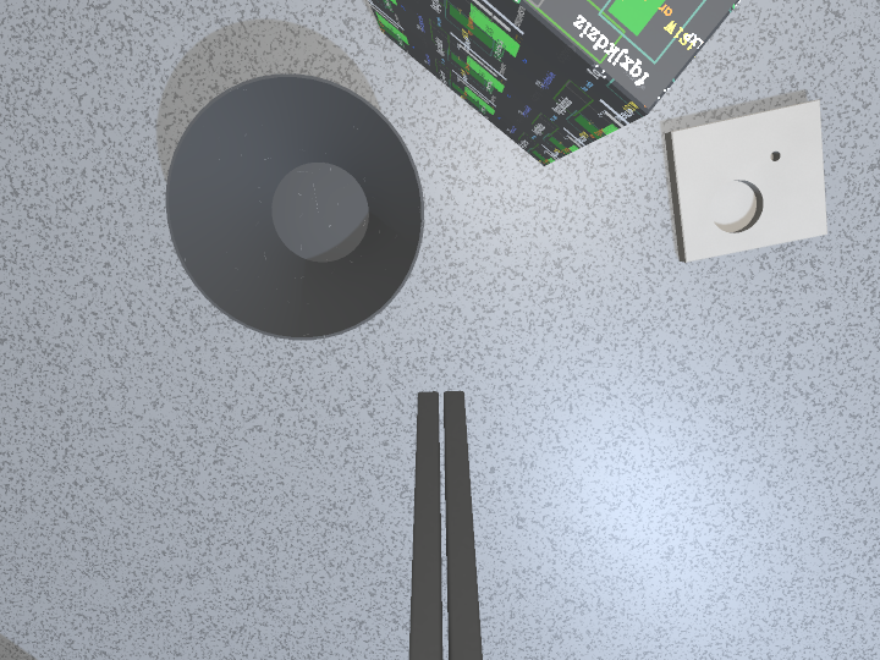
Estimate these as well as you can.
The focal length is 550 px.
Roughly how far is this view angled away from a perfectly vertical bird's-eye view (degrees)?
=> 13
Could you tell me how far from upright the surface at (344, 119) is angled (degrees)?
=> 33
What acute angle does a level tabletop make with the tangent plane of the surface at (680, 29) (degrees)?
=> 0
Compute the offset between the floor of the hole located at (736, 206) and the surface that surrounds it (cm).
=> 0.7
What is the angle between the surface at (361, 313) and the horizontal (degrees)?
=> 57
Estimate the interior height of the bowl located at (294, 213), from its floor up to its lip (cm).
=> 4.7
